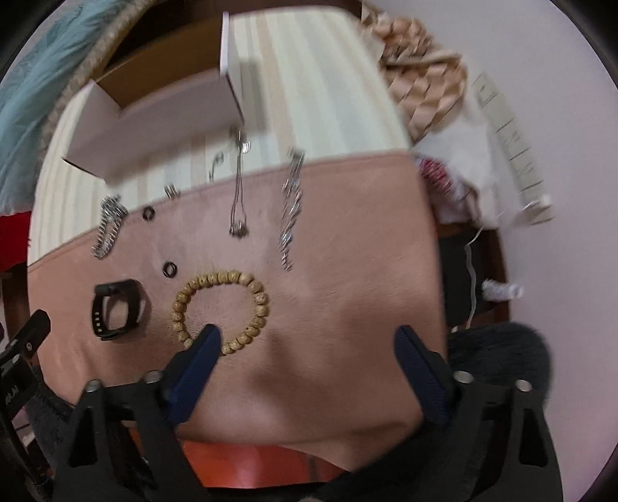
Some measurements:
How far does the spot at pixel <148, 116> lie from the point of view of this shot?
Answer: 13.4 cm
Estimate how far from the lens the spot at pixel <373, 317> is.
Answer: 17.8 cm
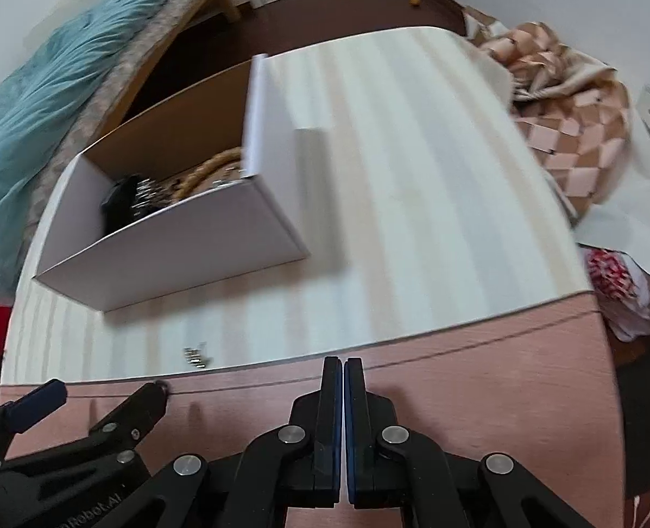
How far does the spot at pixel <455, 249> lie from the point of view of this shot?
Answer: 16.6 cm
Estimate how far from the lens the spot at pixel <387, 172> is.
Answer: 20.1 cm
